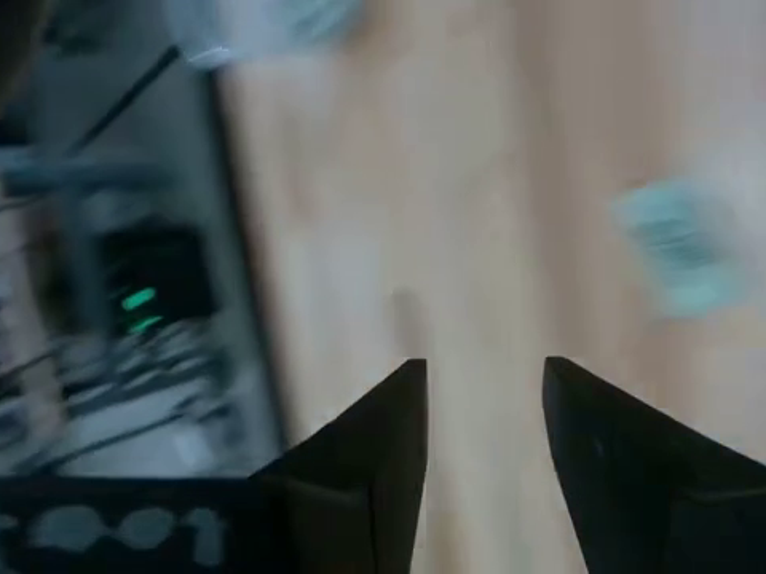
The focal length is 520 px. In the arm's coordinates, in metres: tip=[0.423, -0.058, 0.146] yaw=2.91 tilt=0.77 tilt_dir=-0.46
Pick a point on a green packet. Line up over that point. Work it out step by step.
Green packet: at (691, 270)
Spot straight below the gripper: (713, 287)
Offset right in the image ≈ -0.009 m
Offset up in the image ≈ 0.006 m
Image right, in the arm's axes = (cos(yaw), sin(yaw)) = (cos(2.91), sin(2.91)) = (-0.973, 0.230)
Image up, in the arm's axes = (-sin(yaw), cos(yaw)) = (-0.230, -0.973)
Move = offset right × image right + offset up × image up = -0.009 × (-0.973, 0.230) + 0.006 × (-0.230, -0.973) = (0.007, -0.008) m
Target = tip + move = (0.423, -0.058) + (0.007, -0.008) = (0.430, -0.066) m
Distance to move = √(0.007² + (-0.008)²) = 0.011 m
Already lined up (within 0.02 m)? 0.011 < 0.02, so yes
